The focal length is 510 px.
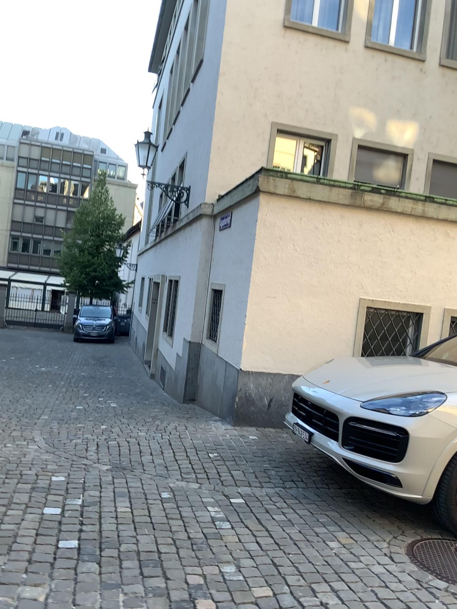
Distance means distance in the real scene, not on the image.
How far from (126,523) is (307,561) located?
118 cm

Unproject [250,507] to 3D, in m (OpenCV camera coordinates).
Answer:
(0.17, 1.57, 3.81)

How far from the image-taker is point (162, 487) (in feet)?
13.2

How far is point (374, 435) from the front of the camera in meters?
3.66

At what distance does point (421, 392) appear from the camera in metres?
3.82

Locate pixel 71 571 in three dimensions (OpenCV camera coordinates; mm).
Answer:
(-816, 1427, 2645)

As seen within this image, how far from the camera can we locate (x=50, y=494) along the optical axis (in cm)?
366

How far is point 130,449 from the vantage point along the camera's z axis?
16.4ft

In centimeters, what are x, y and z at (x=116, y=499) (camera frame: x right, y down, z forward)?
(-81, 147, 369)

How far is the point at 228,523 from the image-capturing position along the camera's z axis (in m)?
3.46

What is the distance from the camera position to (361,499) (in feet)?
13.6

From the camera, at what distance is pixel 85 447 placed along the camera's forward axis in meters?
4.93

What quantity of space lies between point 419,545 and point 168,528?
167cm

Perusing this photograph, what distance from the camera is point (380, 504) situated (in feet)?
13.3
